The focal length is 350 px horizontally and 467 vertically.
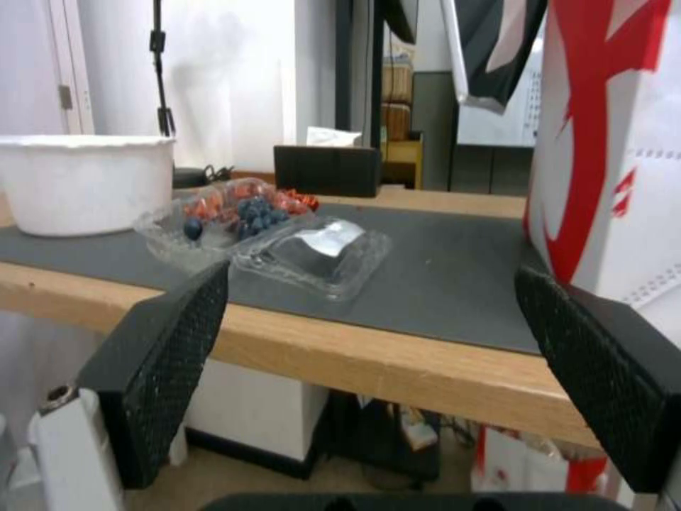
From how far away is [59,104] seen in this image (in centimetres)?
90.4

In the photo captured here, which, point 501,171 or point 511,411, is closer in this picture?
point 511,411

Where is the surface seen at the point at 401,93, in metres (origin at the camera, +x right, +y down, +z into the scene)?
(0.455, -0.947, 2.618)

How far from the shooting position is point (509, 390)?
20.3 cm

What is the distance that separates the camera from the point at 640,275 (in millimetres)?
215

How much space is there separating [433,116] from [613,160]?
2.70 metres

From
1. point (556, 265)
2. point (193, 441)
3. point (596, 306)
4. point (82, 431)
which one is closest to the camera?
point (82, 431)

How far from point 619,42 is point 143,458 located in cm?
29.1

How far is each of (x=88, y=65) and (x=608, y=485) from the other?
1.64 meters

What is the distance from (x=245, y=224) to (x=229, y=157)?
25.57 inches

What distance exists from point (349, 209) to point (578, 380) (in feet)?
1.81

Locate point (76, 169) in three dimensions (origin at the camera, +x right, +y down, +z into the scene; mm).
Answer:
(-321, -82, 414)

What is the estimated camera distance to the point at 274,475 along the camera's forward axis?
1184 millimetres

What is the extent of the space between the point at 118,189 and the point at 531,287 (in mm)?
495

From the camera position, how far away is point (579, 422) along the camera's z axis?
0.637 feet

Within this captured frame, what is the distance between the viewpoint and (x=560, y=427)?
198mm

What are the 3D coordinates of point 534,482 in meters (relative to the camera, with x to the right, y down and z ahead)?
(0.487, 0.424, 0.871)

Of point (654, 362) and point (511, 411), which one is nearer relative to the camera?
point (654, 362)

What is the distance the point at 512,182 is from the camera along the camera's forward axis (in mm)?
2583

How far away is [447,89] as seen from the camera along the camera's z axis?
264.5 centimetres

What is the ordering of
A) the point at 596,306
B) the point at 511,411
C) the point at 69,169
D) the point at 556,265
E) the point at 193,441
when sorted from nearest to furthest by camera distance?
the point at 596,306
the point at 511,411
the point at 556,265
the point at 69,169
the point at 193,441

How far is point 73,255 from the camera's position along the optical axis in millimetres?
385

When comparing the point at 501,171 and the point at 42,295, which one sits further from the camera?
the point at 501,171
